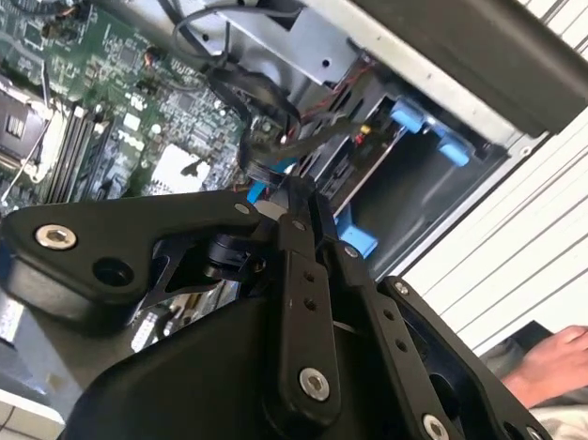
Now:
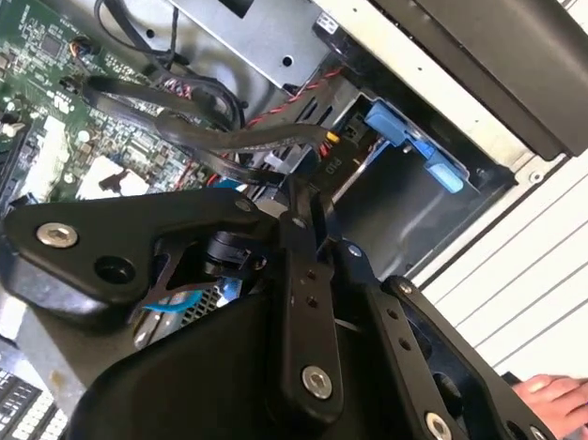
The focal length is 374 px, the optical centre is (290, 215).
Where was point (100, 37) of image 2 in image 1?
[166, 46]
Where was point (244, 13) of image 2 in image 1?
[290, 28]
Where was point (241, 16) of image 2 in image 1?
[288, 30]
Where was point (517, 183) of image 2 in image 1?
[510, 156]
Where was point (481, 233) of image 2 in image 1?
[484, 196]
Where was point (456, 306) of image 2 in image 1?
[484, 261]
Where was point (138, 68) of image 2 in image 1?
[197, 68]
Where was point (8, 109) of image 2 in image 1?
[96, 110]
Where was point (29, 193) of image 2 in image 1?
[114, 178]
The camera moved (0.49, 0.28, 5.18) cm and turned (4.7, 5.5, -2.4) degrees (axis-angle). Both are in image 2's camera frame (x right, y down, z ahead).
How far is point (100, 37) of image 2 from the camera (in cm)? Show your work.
In image 1: (166, 46)
Lens distortion: small
Corrected for the turn = (166, 46) rotated by (-4.7, -5.5, 2.4) degrees = (136, 71)
Parallax in x = 136 - 100 = 36 px
Pixels from centre = 136 - 290 = -154 px
Depth = (focal length × move right - pixels from centre × move ahead) / parallax = (374 × 0.49 - (-154) × 5.18) / 36 = (183.26 - (-797.72)) / 36 = 980.98 / 36 = 27.2 cm
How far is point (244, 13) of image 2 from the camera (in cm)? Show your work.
In image 1: (290, 28)
Lens distortion: small
Corrected for the turn = (290, 28) rotated by (-4.7, -5.5, 2.4) degrees = (262, 64)
Parallax in y = 64 - 13 = 51 px
Pixels from centre = 64 - 215 = -151 px
Depth = (focal length × move down - pixels from centre × move ahead) / parallax = (374 × 0.28 - (-151) × 5.18) / 51 = (104.72 - (-782.18)) / 51 = 886.9 / 51 = 17.4 cm
